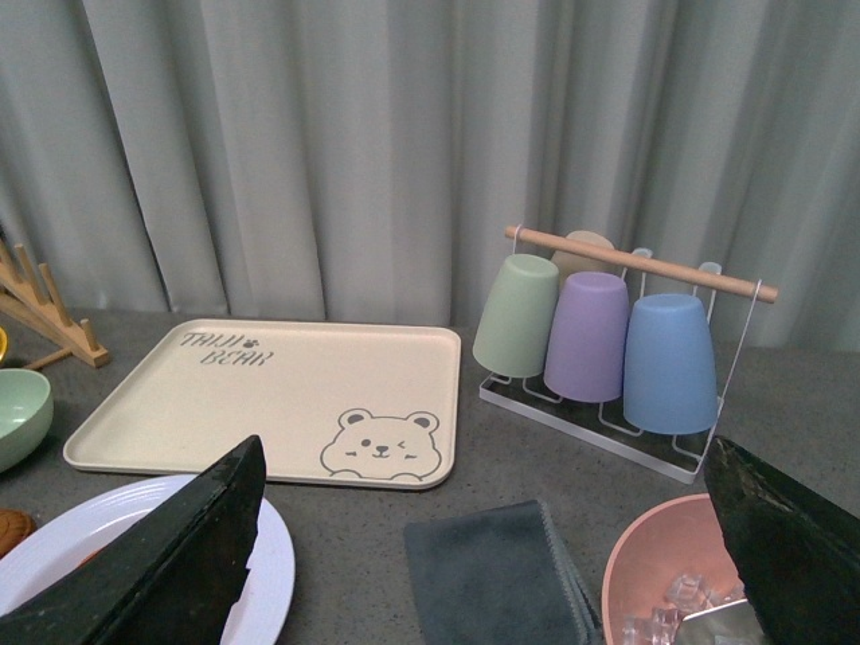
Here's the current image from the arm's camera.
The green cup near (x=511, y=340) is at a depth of 20.7 inches.
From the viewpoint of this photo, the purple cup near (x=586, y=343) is 19.0 inches away.
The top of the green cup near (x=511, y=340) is 6.5 inches above the table.
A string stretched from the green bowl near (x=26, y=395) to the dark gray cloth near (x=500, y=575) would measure 20.2 inches.
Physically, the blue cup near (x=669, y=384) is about 4.8 inches in length.
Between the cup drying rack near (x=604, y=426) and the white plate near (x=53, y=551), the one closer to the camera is the white plate.
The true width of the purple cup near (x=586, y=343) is 2.5 inches.
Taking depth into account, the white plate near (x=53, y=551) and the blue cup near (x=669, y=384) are 19.7 inches apart.
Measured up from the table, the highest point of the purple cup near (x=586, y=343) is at 6.6 inches.
